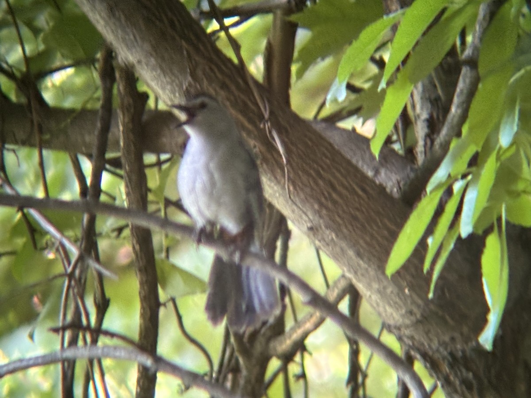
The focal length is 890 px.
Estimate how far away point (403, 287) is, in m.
0.56
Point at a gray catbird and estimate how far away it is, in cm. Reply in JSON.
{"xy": [228, 209], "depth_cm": 74.2}
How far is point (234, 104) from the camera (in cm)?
58.2
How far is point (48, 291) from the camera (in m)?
0.71
